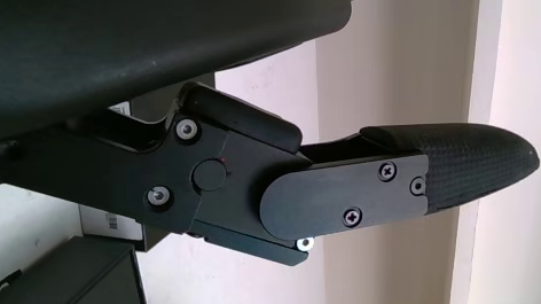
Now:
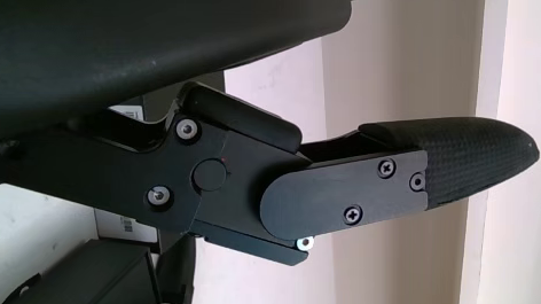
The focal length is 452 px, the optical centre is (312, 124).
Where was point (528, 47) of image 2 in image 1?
[522, 52]
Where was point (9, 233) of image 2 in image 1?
out of view
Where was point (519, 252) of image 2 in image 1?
[510, 257]
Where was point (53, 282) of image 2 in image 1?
[34, 279]
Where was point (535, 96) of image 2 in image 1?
[528, 102]
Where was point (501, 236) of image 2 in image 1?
[492, 241]
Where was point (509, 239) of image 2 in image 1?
[499, 243]
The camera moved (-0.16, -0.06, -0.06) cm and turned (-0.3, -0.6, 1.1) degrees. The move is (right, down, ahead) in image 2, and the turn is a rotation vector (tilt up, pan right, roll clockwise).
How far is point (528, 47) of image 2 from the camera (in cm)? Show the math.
Match in image 1: (522, 52)
Lens distortion: small
Without the rotation = (522, 52) rotated by (0.3, 0.6, -1.1) degrees = (527, 45)
Shift in y = 45 - 47 = -2 px, too small to triangulate
Depth: about 20.4 cm
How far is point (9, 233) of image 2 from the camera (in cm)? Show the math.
Match in image 1: out of view, so can't triangulate
Depth: about 8.7 cm
